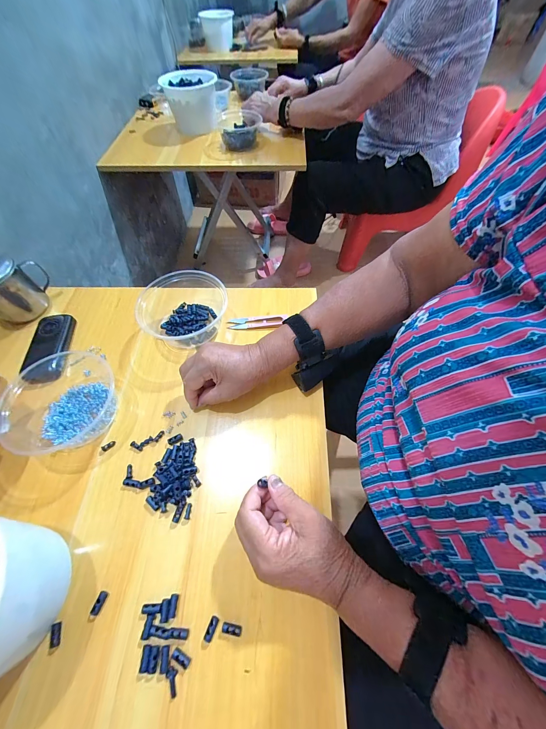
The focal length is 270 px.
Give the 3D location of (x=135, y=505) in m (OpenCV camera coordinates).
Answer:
(-0.165, 0.168, 0.322)

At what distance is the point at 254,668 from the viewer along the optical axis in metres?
0.252

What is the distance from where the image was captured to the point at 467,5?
22.83 inches

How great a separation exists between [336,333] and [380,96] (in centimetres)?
79.4

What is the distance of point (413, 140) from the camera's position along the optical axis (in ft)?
2.609

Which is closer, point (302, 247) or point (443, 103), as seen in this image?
point (443, 103)

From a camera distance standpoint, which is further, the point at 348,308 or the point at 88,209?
the point at 88,209

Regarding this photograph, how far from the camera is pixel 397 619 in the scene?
0.211m

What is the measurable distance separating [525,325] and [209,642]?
1.226 ft

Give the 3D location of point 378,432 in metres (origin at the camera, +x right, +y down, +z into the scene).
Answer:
(0.117, 0.074, 0.296)

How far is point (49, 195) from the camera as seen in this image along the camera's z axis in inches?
24.04

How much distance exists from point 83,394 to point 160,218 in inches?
40.48

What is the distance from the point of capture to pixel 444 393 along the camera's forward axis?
0.646 feet

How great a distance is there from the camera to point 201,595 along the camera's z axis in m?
0.280

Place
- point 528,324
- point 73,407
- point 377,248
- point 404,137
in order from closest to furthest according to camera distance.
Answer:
1. point 528,324
2. point 73,407
3. point 404,137
4. point 377,248

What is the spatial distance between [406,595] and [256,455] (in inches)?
7.80

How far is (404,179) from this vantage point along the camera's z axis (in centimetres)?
86.4

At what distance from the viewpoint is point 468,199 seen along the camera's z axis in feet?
0.706

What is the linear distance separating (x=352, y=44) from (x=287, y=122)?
1.047 metres

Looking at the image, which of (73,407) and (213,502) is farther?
(73,407)

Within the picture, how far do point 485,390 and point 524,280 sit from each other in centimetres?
6.9

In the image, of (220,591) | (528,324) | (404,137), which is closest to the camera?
(528,324)

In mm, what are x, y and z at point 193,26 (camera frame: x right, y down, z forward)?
(-338, -1430, 1137)
